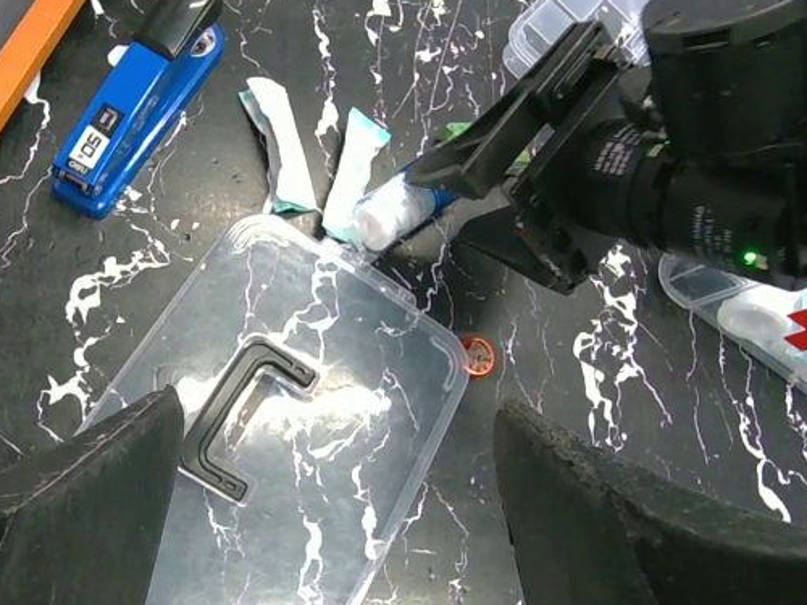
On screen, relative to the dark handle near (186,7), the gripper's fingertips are lower.
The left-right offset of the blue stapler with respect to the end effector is 9.1 cm to the left.
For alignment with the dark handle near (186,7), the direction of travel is left.
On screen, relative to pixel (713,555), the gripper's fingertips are higher.
